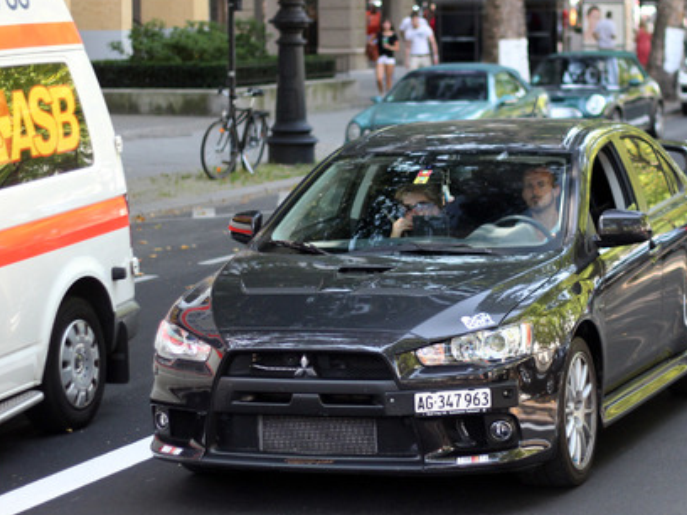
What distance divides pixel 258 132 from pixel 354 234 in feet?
50.6

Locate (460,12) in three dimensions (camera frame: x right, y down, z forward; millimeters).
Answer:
(2942, -6160, 46218)

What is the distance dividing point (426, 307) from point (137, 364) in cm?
413

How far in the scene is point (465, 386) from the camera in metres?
7.15

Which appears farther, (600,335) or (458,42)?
(458,42)

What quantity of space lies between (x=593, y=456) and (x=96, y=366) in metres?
2.70

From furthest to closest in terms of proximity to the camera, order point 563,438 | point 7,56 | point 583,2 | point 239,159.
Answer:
1. point 583,2
2. point 239,159
3. point 7,56
4. point 563,438

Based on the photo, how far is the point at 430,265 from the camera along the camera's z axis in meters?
7.91

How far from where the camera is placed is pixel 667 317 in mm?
9084

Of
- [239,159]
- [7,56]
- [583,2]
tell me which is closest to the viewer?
[7,56]

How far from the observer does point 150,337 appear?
12078 millimetres

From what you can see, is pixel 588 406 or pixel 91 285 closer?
pixel 588 406

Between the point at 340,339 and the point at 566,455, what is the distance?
1.13m

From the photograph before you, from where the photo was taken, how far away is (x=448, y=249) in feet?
26.7

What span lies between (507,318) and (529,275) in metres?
0.48

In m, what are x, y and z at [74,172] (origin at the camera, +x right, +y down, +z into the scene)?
(-1.35, -0.43, 9.29)

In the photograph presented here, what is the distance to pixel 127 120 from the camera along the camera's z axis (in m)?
31.0

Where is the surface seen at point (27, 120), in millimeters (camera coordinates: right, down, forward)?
(-1534, -667, 8991)

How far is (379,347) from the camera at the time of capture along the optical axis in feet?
23.3

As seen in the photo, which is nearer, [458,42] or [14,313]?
[14,313]

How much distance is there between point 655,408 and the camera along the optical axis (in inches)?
378

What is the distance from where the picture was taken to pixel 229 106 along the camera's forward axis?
23564 millimetres

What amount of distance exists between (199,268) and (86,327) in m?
5.99
